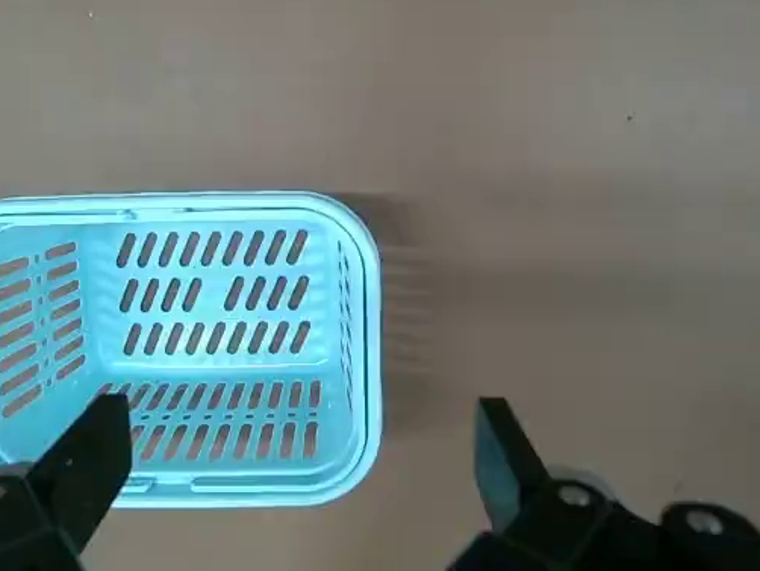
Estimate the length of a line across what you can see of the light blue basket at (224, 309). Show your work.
True span ≈ 23.7 cm
Opposite edges: (156, 195), (160, 507)
Apparent span = √((160 − 156)² + (507 − 195)²) = 312 px
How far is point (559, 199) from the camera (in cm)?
58.4
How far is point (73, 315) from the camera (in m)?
0.574
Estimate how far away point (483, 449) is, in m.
0.132
